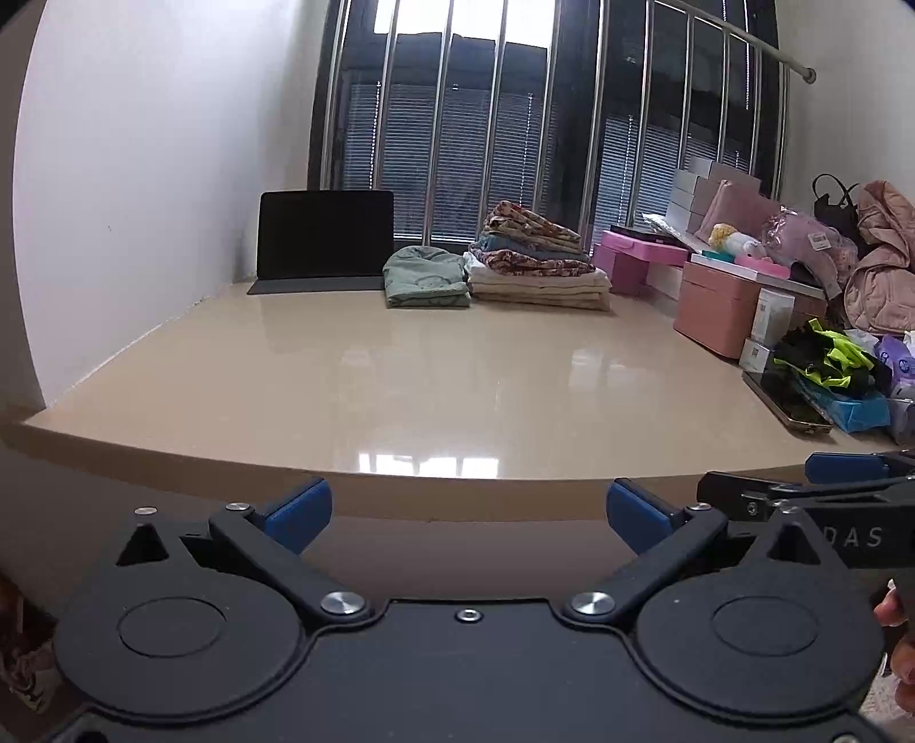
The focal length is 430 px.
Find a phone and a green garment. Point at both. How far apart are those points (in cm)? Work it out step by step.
Phone: at (773, 388), depth ≈ 48.3 cm
Green garment: at (421, 274), depth ≈ 75.5 cm
Gap across the image ≈ 54.4 cm
Depth gap = 75.5 − 48.3 = 27.2 cm
Distance = √(gap across the image² + depth gap²) = √(54.4² + 27.2²) = 60.8 cm
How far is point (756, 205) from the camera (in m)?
0.731
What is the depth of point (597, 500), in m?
0.314
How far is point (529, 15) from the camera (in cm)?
80.7
